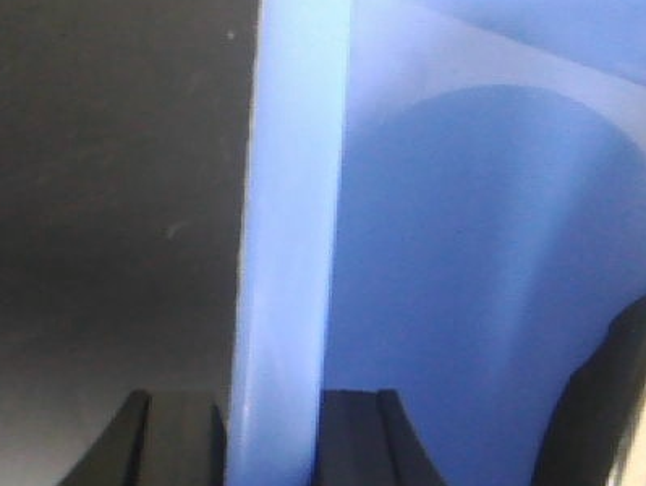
1. How much extra distance from the camera does the spot at [128, 172] have compared with the spot at [151, 431]?
Estimated 24.6 centimeters.
2. Depth estimate for the spot at [493, 157], please.
About 17.5 centimeters.
3. Answer this for the image: the spot at [407, 214] closer to the camera than the spot at [25, 303]? True or false?
true
4. What's the depth of the spot at [520, 188] in this frame?
It's roughly 17.7 centimeters from the lens.
5. What's the camera depth reading for the spot at [67, 425]?
The camera is 31.7 centimeters from the spot at [67, 425].
